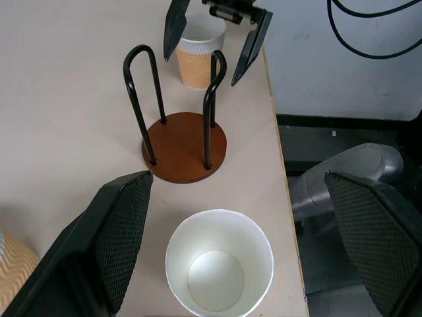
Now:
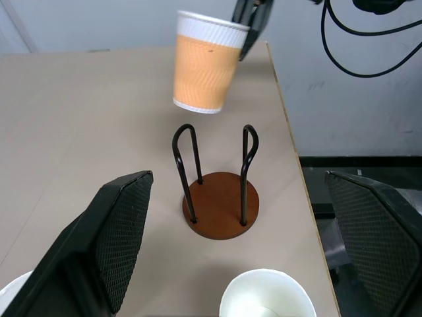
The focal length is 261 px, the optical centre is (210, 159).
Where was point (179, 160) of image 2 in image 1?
[130, 85]
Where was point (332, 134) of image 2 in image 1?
[312, 92]
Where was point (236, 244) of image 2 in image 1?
[198, 188]
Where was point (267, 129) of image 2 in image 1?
hidden
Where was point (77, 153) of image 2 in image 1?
[23, 85]
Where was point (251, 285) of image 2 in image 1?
[207, 227]
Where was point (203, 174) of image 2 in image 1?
[167, 114]
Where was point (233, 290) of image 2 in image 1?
[186, 232]
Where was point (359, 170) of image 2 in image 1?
[333, 131]
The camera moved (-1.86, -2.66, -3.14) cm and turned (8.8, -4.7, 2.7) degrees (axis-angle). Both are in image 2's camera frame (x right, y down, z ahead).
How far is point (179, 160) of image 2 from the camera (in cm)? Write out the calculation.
In image 1: (130, 85)
Lens distortion: small
Corrected for the turn = (130, 85) rotated by (-8.8, 4.7, -2.7) degrees = (153, 131)
Disparity in y = 131 - 160 = -29 px
Pixels from centre = 131 - 159 = -28 px
Depth = (focal length · move down - pixels from centre · move ahead) / disparity = (261 · (-2.66) - (-28) · (-3.14)) / (-29) = (-694.26 - 87.92) / (-29) = -782.18 / (-29) = 27.0 cm
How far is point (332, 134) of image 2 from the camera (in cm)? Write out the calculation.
In image 1: (312, 92)
Lens distortion: small
Corrected for the turn = (312, 92) rotated by (-8.8, 4.7, -2.7) degrees = (332, 127)
Disparity in y = 127 - 134 = -7 px, too small to triangulate
Estimated depth ≈ 97.8 cm
